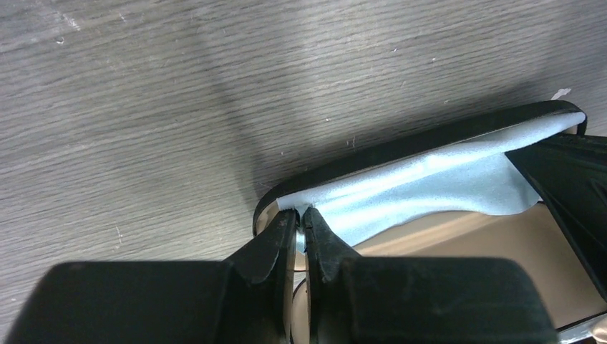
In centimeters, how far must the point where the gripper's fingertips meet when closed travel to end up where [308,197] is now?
1.7

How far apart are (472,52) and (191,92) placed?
10.7cm

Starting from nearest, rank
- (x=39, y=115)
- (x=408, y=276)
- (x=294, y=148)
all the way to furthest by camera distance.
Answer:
(x=408, y=276), (x=39, y=115), (x=294, y=148)

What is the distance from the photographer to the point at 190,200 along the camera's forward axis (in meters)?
0.137

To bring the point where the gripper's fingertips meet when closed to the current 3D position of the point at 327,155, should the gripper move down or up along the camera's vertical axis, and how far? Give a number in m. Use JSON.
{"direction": "up", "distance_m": 0.026}

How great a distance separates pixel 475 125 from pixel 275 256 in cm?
11.1

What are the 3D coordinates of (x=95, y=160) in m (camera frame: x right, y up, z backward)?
(-0.077, 0.005, -0.113)

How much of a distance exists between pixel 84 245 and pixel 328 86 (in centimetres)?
13.1

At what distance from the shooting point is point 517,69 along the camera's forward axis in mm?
131

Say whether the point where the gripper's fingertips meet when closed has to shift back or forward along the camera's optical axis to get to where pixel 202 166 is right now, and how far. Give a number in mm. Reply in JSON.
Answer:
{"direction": "back", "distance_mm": 23}

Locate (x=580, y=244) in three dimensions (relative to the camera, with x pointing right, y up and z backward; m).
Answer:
(0.124, -0.031, -0.136)

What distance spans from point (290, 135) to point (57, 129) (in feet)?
0.264

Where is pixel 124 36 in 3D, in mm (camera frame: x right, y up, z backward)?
(-52, 40, -88)

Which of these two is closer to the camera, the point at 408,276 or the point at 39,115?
the point at 408,276

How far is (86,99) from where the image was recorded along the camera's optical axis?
98 mm

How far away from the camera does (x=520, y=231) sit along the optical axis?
7.13 inches

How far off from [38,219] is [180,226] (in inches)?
2.16

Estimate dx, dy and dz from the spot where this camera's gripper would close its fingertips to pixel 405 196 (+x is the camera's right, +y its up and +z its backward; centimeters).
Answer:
(5.4, 0.7, -0.7)

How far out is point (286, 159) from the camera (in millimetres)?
134

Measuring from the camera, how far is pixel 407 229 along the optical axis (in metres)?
0.175

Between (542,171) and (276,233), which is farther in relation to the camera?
(542,171)

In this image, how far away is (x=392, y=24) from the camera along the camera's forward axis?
0.105m

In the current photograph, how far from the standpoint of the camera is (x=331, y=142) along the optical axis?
0.134 metres

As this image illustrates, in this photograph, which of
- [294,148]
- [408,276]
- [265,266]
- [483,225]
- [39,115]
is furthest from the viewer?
[483,225]

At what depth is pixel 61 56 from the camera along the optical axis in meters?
0.088

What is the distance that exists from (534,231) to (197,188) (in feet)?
0.611

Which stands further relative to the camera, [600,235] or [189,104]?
[600,235]
